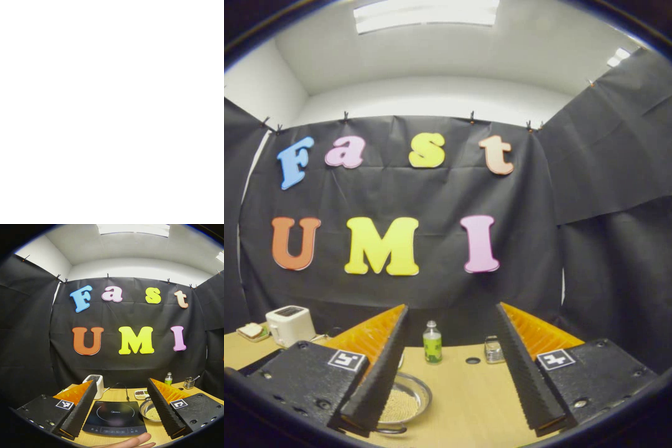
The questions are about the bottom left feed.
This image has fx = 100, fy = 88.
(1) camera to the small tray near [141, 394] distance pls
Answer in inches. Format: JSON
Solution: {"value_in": 24.1}
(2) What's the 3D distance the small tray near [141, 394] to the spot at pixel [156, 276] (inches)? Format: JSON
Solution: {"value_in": 59.2}
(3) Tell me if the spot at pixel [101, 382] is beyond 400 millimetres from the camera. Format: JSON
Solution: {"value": true}
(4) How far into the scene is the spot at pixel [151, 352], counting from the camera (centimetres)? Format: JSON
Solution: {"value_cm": 87.4}
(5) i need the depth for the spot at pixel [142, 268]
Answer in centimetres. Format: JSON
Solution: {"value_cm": 101.8}
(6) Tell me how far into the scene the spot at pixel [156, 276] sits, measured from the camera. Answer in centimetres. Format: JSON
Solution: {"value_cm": 99.2}
